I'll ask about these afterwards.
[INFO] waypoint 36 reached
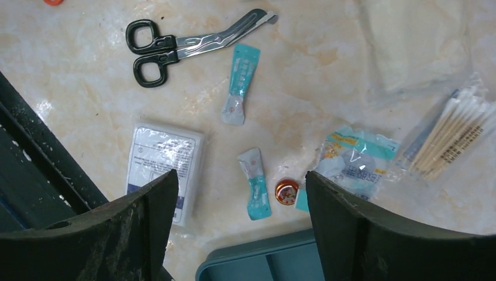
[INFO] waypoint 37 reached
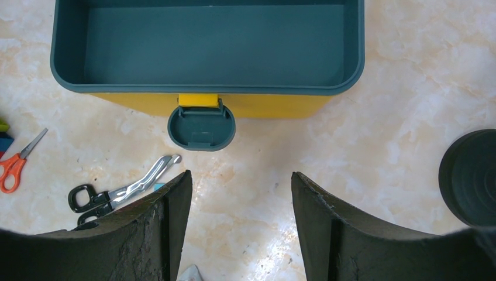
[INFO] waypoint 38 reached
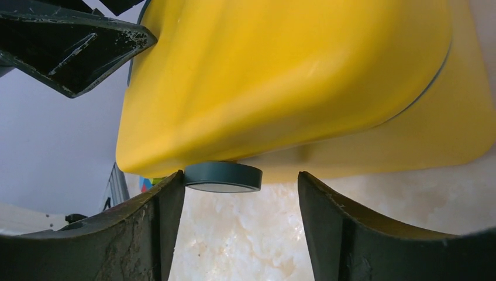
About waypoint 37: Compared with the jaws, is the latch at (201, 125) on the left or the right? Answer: Left.
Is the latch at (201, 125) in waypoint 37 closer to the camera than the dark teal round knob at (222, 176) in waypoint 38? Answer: No.
